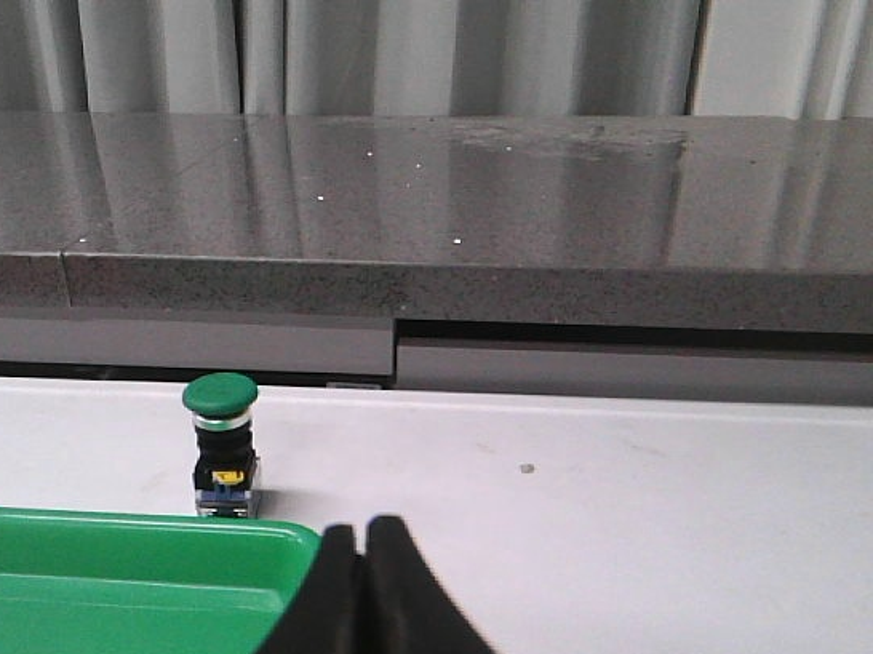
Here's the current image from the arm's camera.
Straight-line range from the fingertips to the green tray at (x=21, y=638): 11.5 inches.
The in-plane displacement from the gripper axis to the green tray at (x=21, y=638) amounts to 6.0 inches to the left and 6.5 inches down.
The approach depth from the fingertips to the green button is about 10.4 inches.
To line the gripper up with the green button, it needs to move 3.0 inches to the left.
